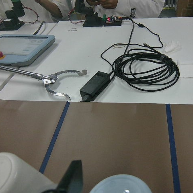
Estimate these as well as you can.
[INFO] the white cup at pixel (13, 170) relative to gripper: Left: 4.4 inches, down: 0.4 inches, forward: 0.3 inches
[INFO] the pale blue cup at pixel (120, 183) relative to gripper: Left: 0.6 inches, down: 0.7 inches, back: 0.1 inches
